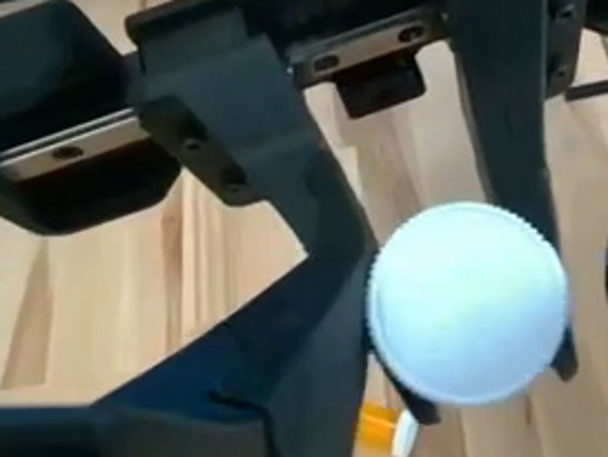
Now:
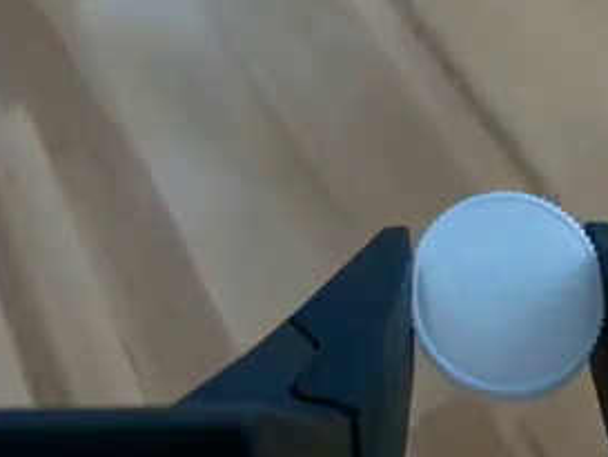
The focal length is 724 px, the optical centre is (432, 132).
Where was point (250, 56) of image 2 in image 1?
hidden
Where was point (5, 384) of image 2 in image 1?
hidden
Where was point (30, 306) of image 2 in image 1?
hidden
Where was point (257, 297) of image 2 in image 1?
hidden
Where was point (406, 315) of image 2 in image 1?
on the gripper
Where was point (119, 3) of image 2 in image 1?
[438, 91]
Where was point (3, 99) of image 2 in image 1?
[342, 138]
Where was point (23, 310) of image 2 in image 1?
hidden
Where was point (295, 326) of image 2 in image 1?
on the gripper
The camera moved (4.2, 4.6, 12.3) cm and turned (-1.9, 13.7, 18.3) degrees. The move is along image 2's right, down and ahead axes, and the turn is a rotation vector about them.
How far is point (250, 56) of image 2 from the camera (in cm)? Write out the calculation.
Same point in image 1: hidden, so can't triangulate
Depth by eye ≈ 39.0 cm
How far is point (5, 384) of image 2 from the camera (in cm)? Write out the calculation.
Same point in image 1: hidden, so can't triangulate
Depth by eye ≈ 32.0 cm
